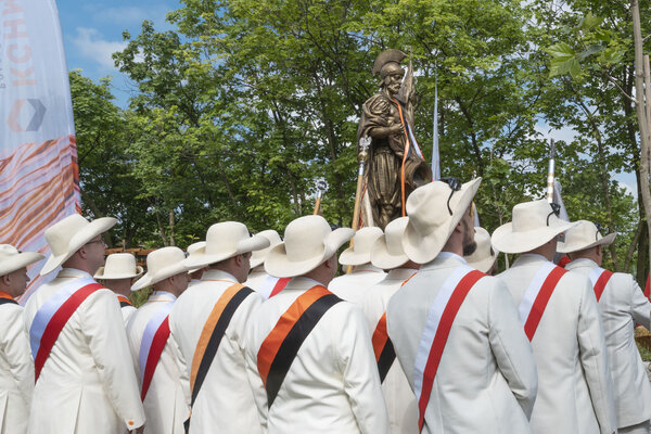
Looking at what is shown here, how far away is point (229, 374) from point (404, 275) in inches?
48.3

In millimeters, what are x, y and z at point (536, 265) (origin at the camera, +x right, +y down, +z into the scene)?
(1222, 280, 3730)

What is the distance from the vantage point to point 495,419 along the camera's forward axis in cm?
261

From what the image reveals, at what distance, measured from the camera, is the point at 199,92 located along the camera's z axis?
25.1 meters

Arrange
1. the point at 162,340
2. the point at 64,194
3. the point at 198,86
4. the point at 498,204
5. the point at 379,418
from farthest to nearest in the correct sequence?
the point at 198,86 > the point at 498,204 > the point at 64,194 > the point at 162,340 > the point at 379,418

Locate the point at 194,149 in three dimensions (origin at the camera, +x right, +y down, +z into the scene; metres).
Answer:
(-4.40, -2.28, 21.67)

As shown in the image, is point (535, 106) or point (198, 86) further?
point (198, 86)

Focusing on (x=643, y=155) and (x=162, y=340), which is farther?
(x=162, y=340)

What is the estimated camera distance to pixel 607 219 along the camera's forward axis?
784 inches

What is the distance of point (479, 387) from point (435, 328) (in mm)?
298

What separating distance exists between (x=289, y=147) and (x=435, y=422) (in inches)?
767

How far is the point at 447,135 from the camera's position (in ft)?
70.3

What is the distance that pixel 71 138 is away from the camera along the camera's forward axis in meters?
6.52

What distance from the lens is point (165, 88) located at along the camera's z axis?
1038 inches

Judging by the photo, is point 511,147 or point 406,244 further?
point 511,147

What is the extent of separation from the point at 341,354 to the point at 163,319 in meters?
2.24

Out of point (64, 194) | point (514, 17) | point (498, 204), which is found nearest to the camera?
point (64, 194)

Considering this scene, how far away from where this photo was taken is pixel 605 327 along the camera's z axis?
462 centimetres

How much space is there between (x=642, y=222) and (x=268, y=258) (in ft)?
54.3

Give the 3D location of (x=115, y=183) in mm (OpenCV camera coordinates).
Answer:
(-10235, -1613, 31406)

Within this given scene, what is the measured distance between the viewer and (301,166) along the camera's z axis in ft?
68.4

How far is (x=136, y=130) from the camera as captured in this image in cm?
2430

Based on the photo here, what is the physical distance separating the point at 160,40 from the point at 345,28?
1052 centimetres
